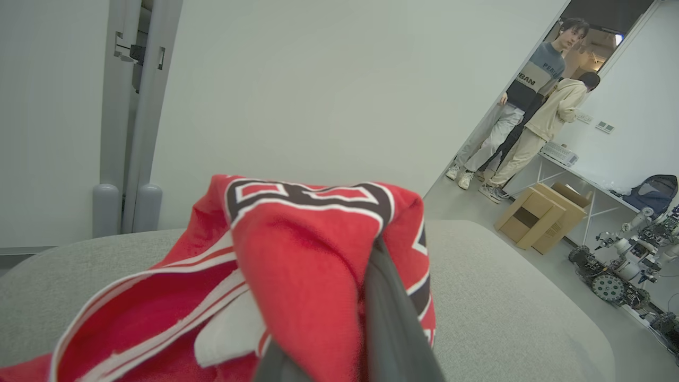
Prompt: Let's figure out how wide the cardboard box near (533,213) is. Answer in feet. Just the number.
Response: 1.5

